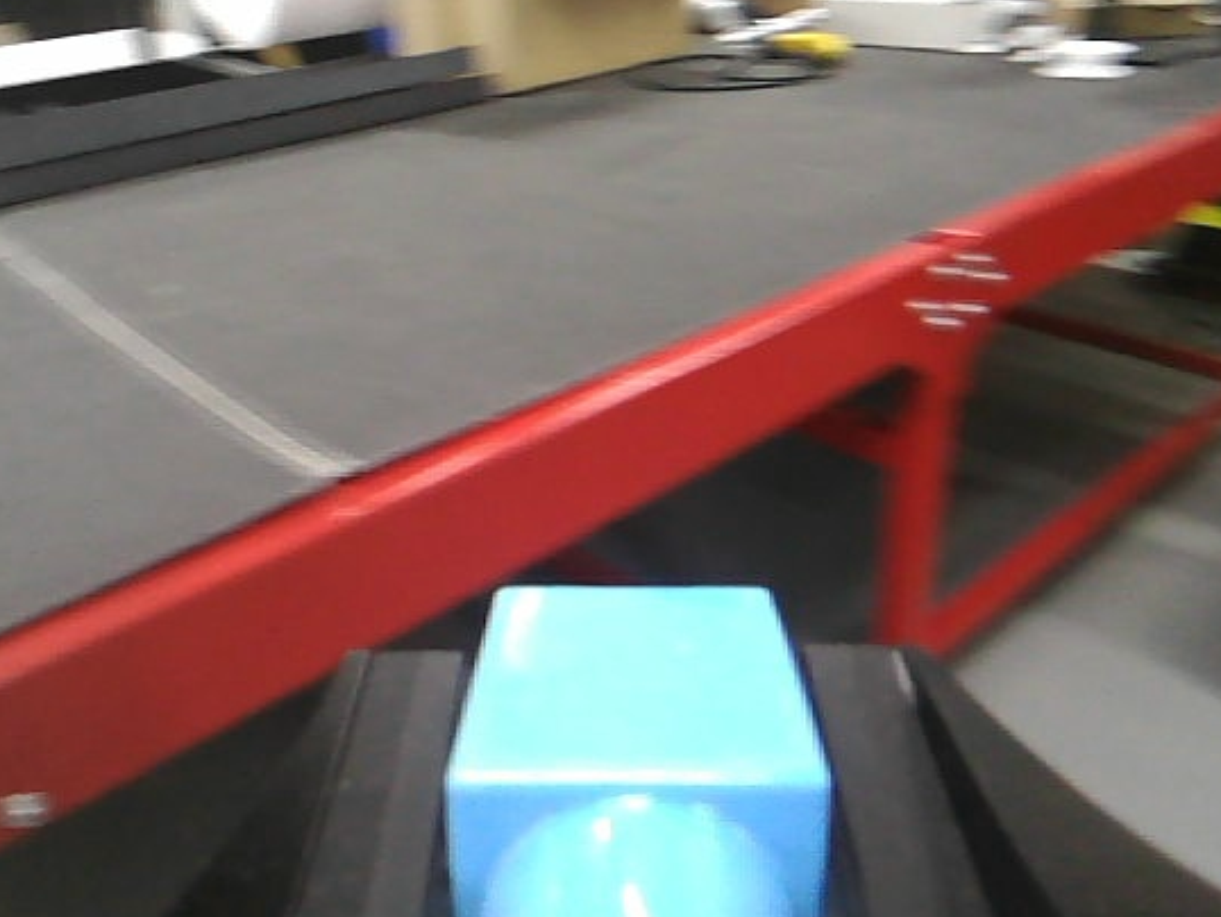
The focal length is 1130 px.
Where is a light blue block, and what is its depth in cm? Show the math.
Location: (643, 713)
Opposite edges: (445, 796), (834, 796)
Size in pixels = 834 - 445 = 389 px
Real size ≈ 3.1 cm
Distance from the camera = focal length · real size / size in pixels = 1130 · 3.1 / 389 = 9.0 cm
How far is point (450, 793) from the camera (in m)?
0.092
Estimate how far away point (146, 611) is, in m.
0.594
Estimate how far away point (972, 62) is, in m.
1.822
